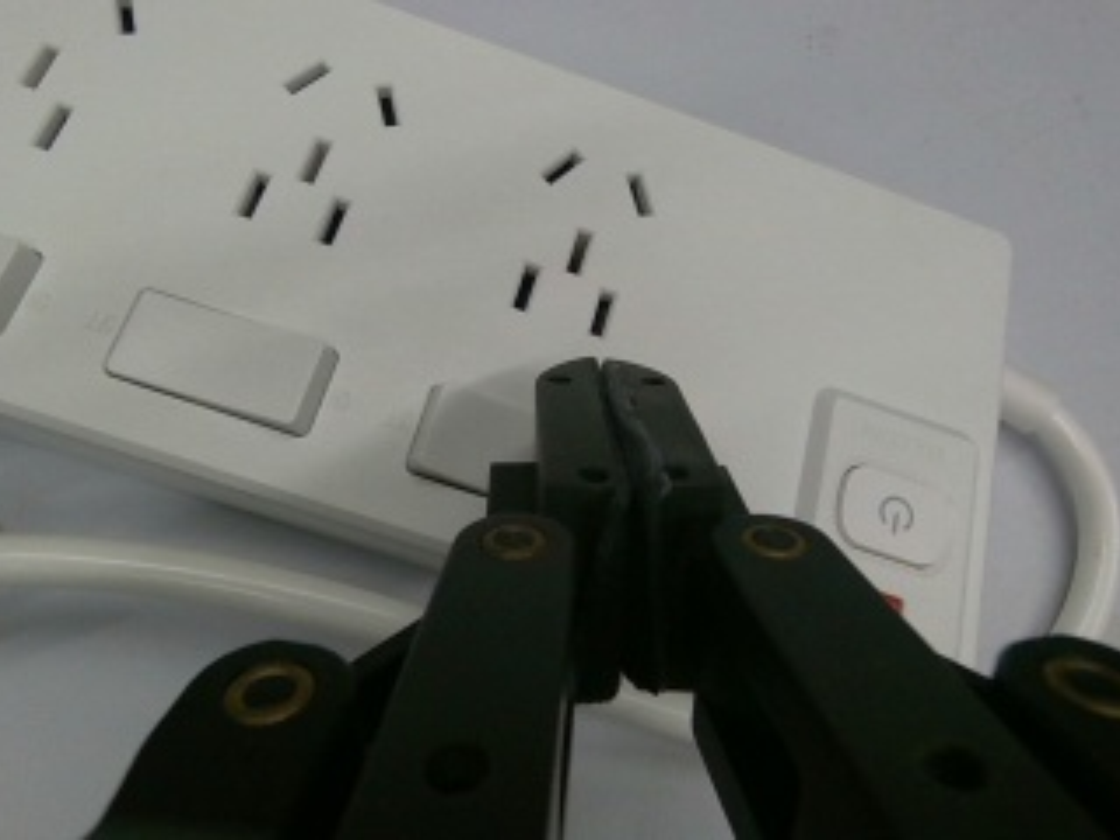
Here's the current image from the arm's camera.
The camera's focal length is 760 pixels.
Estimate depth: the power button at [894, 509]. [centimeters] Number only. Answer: 11.6
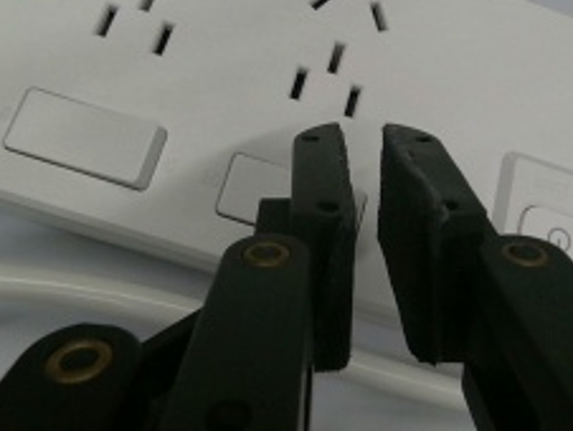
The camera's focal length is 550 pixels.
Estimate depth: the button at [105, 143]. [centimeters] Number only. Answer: 11.1
